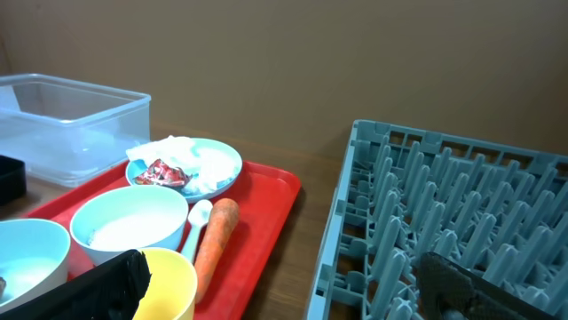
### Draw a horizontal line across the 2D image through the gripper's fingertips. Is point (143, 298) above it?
No

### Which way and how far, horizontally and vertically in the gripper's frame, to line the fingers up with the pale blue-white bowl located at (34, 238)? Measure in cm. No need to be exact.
Left 26 cm, down 13 cm

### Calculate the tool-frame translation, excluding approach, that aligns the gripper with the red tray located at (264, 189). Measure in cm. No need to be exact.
Left 3 cm, down 18 cm

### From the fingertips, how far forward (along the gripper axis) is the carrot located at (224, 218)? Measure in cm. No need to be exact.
22 cm

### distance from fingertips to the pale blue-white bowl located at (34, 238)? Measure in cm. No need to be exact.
33 cm

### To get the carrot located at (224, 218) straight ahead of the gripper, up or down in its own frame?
Down

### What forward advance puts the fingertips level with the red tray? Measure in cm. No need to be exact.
35 cm

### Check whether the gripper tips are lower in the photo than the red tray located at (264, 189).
Yes

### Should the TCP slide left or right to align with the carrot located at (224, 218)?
Left

